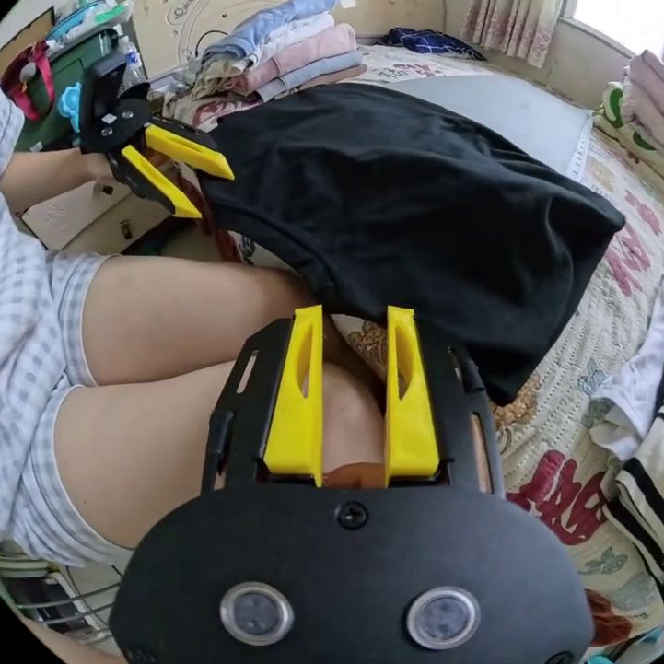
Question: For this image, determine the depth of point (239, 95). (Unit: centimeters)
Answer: Its depth is about 46.9 centimeters.

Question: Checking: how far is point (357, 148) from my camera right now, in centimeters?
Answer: About 26.9 centimeters.

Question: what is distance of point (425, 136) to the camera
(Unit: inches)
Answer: Around 12.2 inches.

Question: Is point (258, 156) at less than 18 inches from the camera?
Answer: yes

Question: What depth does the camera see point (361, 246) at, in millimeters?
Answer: Roughly 237 millimeters from the viewpoint.

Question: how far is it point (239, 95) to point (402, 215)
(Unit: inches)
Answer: Somewhere around 24.5 inches.

